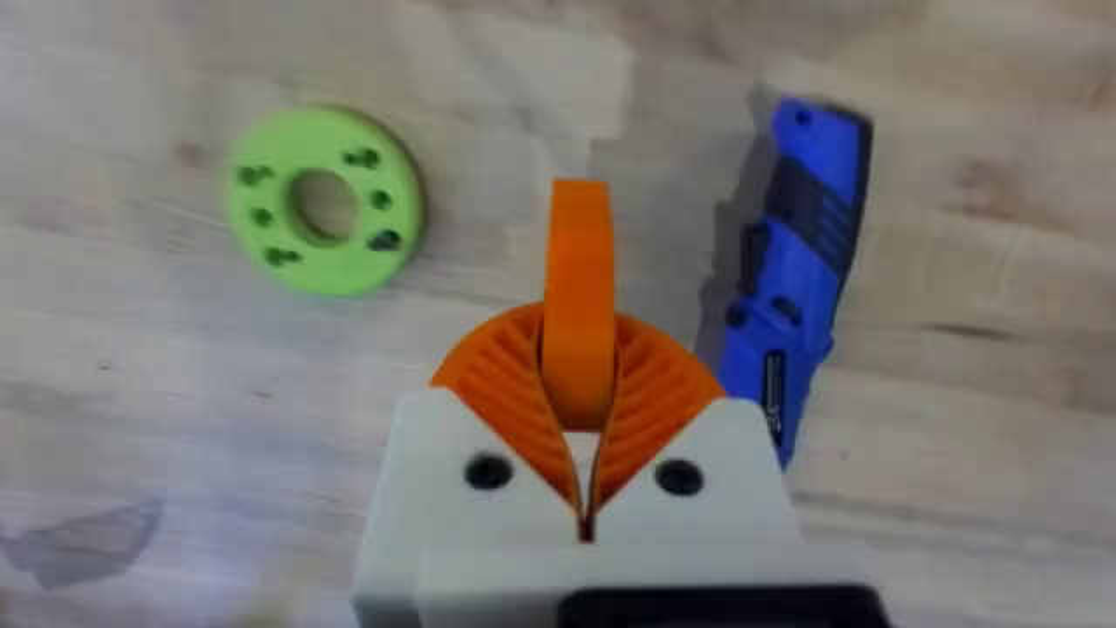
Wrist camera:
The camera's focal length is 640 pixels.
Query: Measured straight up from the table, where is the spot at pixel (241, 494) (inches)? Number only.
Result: 0.0
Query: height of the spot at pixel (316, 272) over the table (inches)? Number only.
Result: 0.8
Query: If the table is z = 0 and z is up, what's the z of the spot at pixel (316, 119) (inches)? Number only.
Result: 0.8
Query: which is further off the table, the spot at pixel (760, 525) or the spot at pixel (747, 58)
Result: spot at pixel (760, 525)
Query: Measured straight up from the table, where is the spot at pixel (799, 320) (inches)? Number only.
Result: 1.5
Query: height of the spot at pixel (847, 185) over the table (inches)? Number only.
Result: 1.4
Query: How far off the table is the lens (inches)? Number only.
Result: 12.6
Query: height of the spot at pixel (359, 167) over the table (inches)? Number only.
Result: 0.8
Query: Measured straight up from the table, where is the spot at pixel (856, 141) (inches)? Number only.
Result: 1.4
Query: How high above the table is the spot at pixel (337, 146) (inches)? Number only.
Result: 0.8
